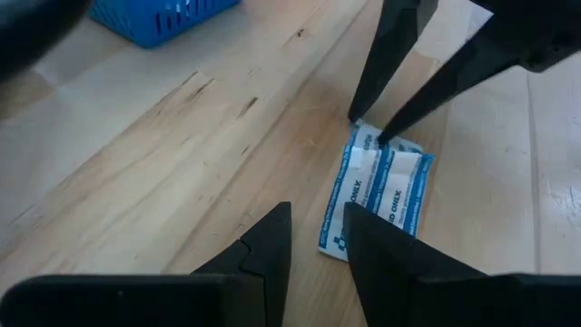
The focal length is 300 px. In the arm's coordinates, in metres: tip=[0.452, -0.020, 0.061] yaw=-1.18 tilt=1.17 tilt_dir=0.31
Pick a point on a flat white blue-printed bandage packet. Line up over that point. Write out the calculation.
Flat white blue-printed bandage packet: pixel (376, 195)
Where the gripper would land: (314, 229)
Offset right in the picture ≈ 0.027 m
Offset up in the picture ≈ 0.017 m
Picture right, in the arm's axes = (cos(yaw), sin(yaw)) = (cos(-1.18), sin(-1.18)) = (0.381, -0.925)
Picture up, in the arm's axes = (-sin(yaw), cos(yaw)) = (0.925, 0.381)
Move = offset right × picture right + offset up × picture up = 0.027 × (0.381, -0.925) + 0.017 × (0.925, 0.381) = (0.026, -0.018) m
Goal = tip + move = (0.452, -0.020) + (0.026, -0.018) = (0.478, -0.038) m
Length of the move = √(0.026² + (-0.018)²) = 0.032 m
Lined up already (within 0.02 m)? 0.032 ≥ 0.02, so no
